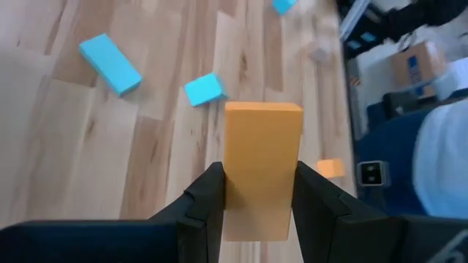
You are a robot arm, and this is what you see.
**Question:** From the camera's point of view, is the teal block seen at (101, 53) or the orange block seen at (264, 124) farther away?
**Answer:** My answer is the teal block.

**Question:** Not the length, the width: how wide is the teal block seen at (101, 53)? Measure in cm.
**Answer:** Something like 3.1 centimetres.

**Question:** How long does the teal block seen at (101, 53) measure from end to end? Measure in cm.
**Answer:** Estimated 6.3 centimetres.

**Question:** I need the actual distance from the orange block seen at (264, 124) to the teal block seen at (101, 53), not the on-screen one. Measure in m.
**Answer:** About 0.227 metres, straight-line.

